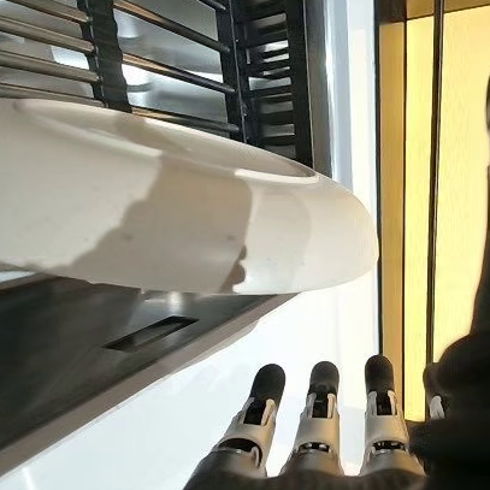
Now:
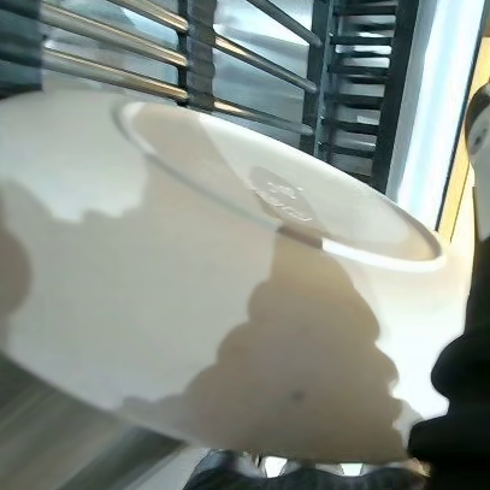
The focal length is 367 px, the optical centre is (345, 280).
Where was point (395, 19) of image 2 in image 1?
[287, 17]
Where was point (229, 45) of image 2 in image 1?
[137, 60]
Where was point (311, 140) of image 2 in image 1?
[239, 136]
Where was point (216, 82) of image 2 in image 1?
[130, 92]
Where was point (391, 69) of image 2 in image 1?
[293, 59]
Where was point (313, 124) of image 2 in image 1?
[238, 122]
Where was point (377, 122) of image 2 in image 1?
[293, 109]
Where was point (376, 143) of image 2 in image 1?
[295, 127]
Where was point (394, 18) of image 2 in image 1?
[286, 16]
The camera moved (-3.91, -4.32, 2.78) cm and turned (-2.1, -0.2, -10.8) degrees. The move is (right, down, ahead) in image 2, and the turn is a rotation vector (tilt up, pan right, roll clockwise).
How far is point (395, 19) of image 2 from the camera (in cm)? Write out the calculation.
In image 1: (287, 17)
Lens distortion: small
Without the rotation = (287, 17) rotated by (2.1, 0.2, 10.8) degrees = (340, -10)
Shift in x = 340 − 395 = -55 px
Pixels from centre = 340 − 345 = -5 px
Depth = (focal length × move right − pixels from centre × move ahead) / shift = (367 × (-3.91) − (-5) × 2.78) / (-55) = (-1434.97 − (-13.9)) / (-55) = -1421.07 / (-55) = 25.8 cm
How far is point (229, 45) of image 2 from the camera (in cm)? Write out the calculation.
In image 1: (137, 60)
Lens distortion: small
Without the rotation = (137, 60) rotated by (2.1, 0.2, 10.8) degrees = (181, 6)
Shift in x = 181 − 229 = -48 px
Pixels from centre = 181 − 345 = -164 px
Depth = (focal length × move right − pixels from centre × move ahead) / shift = (367 × (-3.91) − (-164) × 2.78) / (-48) = (-1434.97 − (-455.92)) / (-48) = -979.05 / (-48) = 20.4 cm
